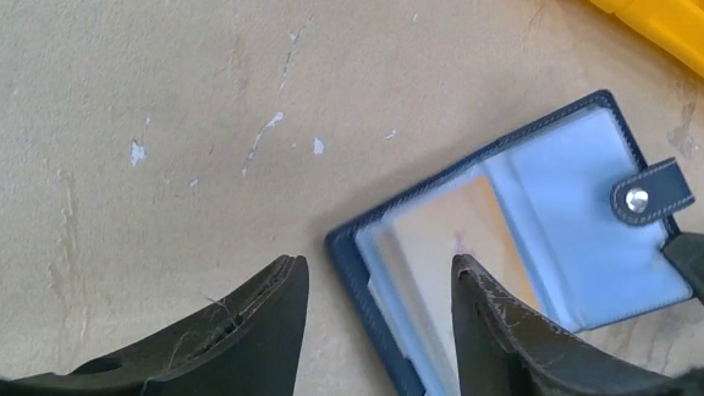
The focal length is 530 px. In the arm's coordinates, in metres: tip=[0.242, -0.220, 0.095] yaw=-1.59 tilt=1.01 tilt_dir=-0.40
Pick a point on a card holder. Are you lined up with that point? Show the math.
Card holder: at (554, 204)
Where the gripper would land if lowered straight down: (283, 251)
Offset right in the image ≈ 0.114 m
Offset up in the image ≈ 0.021 m
Image right, in the arm's axes = (cos(yaw), sin(yaw)) = (cos(-1.59), sin(-1.59)) = (-0.019, -1.000)
Image up, in the arm's axes = (-sin(yaw), cos(yaw)) = (1.000, -0.019)
Move = offset right * image right + offset up * image up = 0.114 * (-0.019, -1.000) + 0.021 * (1.000, -0.019) = (0.019, -0.114) m
Target = tip + move = (0.242, -0.220) + (0.019, -0.114) = (0.261, -0.334) m
Distance to move = sqrt(0.019^2 + (-0.114)^2) = 0.116 m
Lined up (within 0.02 m)? 0.116 >= 0.02, so no
